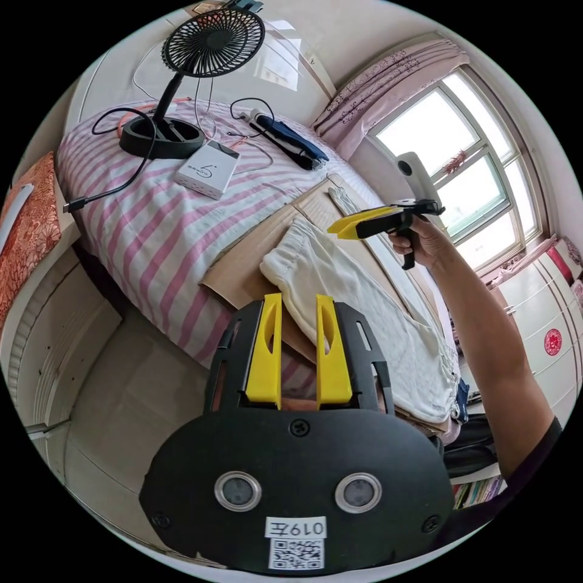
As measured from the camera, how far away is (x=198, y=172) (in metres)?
0.25

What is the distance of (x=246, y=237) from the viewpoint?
0.913ft

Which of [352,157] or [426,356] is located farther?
[352,157]

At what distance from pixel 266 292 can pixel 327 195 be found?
1.960 feet

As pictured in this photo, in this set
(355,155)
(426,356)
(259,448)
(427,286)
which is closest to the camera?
(259,448)

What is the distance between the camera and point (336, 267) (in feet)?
1.26

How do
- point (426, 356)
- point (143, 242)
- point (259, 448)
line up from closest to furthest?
point (259, 448) → point (143, 242) → point (426, 356)

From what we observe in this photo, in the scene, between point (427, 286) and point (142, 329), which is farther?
point (427, 286)

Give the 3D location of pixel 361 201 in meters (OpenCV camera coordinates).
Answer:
(0.453, -0.636, 0.996)

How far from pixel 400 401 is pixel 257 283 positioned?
0.47 meters

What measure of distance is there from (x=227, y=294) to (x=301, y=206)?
35.3 cm

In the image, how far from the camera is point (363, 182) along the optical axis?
1768 millimetres

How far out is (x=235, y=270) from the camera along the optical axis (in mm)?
237

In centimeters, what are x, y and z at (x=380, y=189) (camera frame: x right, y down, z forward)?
(130.5, -160.5, 208.2)

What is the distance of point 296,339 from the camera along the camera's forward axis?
248 mm

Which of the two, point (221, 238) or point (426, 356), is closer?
point (221, 238)

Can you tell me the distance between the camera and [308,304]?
0.28 metres

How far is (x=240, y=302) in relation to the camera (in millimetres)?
222

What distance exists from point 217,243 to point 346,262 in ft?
1.03

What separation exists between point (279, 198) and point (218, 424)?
0.50 metres

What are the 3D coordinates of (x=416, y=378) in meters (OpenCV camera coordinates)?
(0.451, 0.296, 0.488)

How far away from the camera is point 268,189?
41.8 centimetres

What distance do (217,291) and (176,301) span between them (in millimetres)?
75
